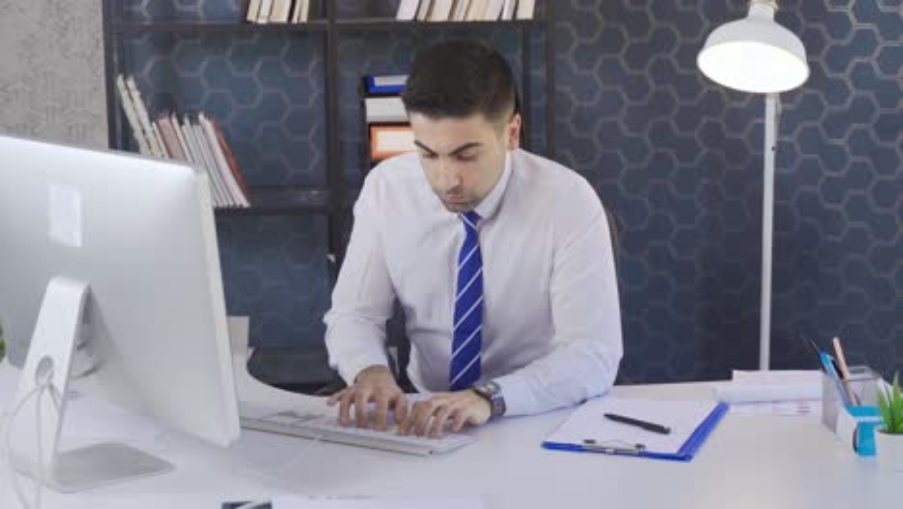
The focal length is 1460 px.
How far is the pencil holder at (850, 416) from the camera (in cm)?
212.7
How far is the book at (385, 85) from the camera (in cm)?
369.9
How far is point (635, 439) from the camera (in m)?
2.15
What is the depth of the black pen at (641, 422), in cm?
214.6
